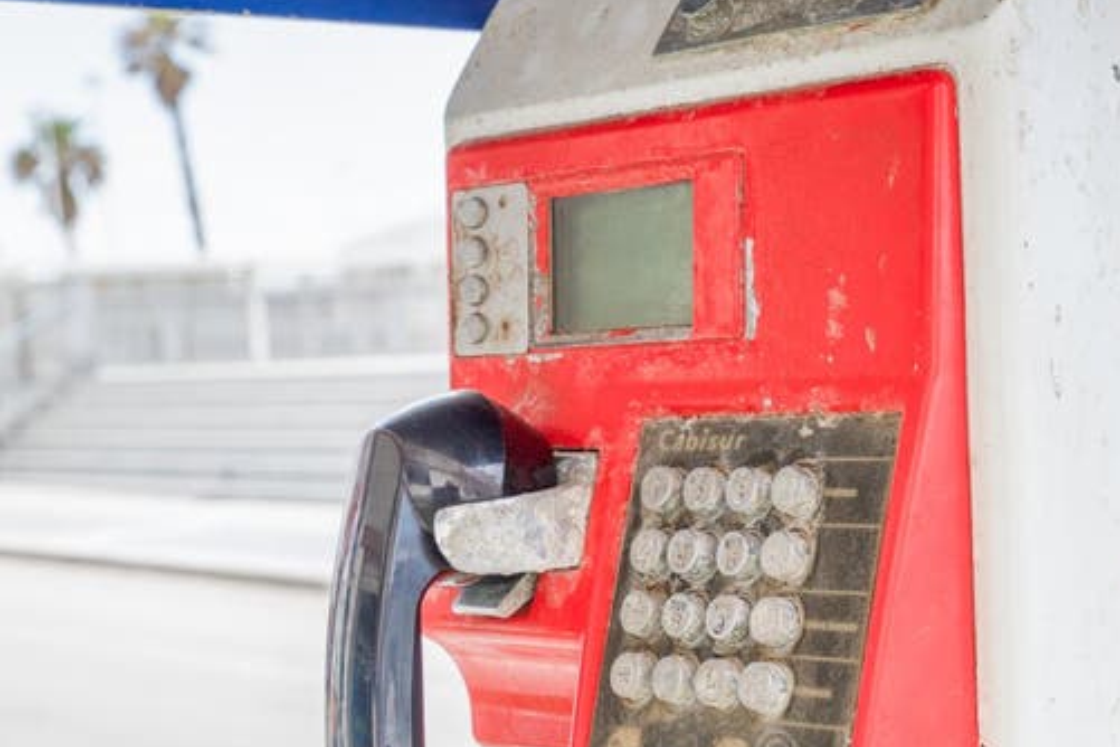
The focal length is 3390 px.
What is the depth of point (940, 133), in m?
1.018
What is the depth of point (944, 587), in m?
1.036
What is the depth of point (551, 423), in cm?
114.8
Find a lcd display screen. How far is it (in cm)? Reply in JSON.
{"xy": [622, 260], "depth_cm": 112.3}
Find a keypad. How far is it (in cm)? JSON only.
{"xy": [729, 694], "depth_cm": 105.3}
